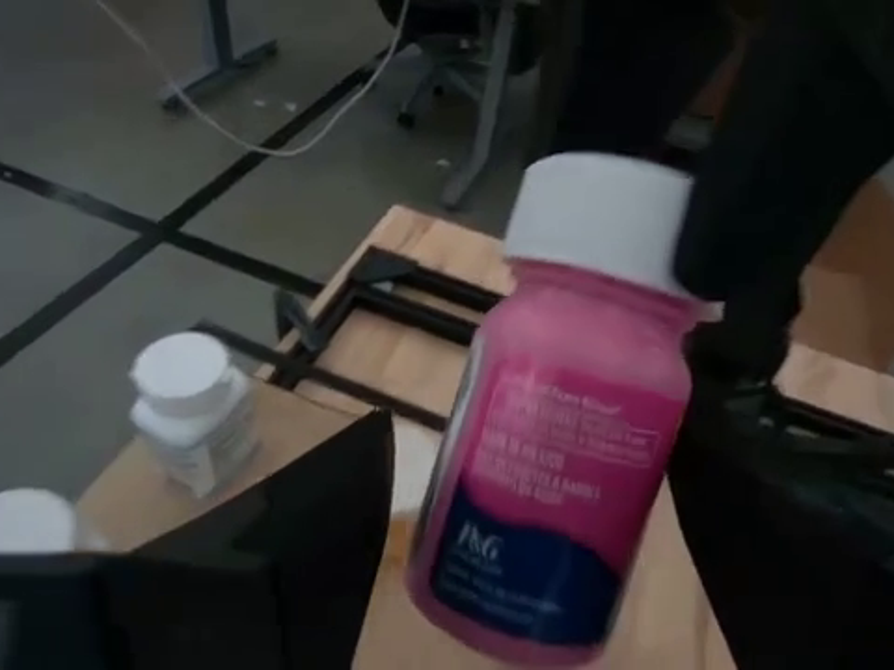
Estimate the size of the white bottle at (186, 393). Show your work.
Actual span ≈ 7.1 cm
Opposite edges: (153, 343), (235, 467)
Span in the image = sqrt((235 - 153)^2 + (467 - 343)^2) = 149 px
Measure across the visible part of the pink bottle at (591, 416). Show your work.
Actual span ≈ 3.4 cm
Opposite edges: (464, 377), (670, 441)
Span in the image = sqrt((670 - 464)^2 + (441 - 377)^2) = 216 px
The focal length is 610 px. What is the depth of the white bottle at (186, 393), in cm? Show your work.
Distance = focal length * actual span / span in the image = 610 * 7.1 / 149 = 29.1 cm
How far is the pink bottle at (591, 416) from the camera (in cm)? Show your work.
Distance = focal length * actual span / span in the image = 610 * 3.4 / 216 = 9.6 cm
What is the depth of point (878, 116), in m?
0.08
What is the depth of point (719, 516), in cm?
8.7
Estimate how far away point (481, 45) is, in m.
2.62
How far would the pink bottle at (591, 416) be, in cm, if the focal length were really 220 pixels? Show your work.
Distance = focal length * actual span / span in the image = 220 * 3.4 / 216 = 3.5 cm
